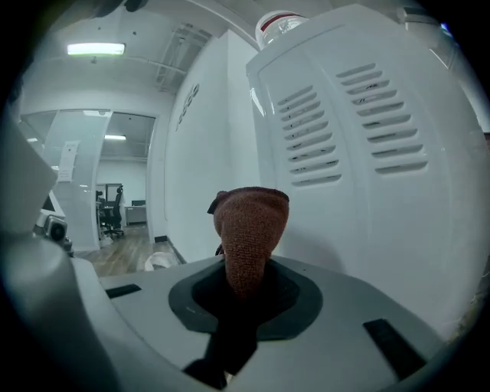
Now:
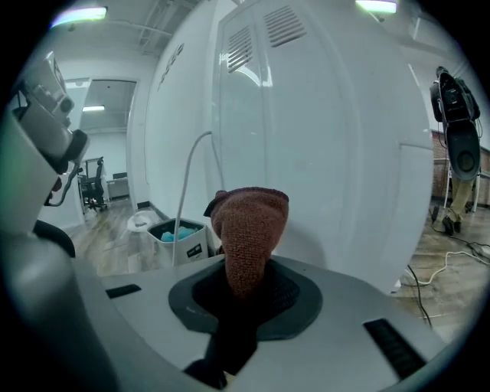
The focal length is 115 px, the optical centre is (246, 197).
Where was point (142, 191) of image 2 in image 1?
[160, 225]
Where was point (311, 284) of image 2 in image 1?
on the gripper
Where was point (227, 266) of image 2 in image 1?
on the gripper
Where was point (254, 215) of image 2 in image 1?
on the gripper
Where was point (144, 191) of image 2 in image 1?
[162, 225]
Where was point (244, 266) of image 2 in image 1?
on the gripper
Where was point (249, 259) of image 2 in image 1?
on the gripper
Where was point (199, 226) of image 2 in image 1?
hidden
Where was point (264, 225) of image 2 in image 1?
on the gripper
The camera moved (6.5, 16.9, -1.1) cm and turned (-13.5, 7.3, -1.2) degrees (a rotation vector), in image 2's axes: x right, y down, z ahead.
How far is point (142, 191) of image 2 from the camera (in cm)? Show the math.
In image 1: (160, 225)
Lens distortion: too large to triangulate
Estimated depth ~ 145.0 cm
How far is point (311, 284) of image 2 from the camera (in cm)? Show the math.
In image 1: it moves with the camera, so can't triangulate
Estimated depth ~ 5.0 cm
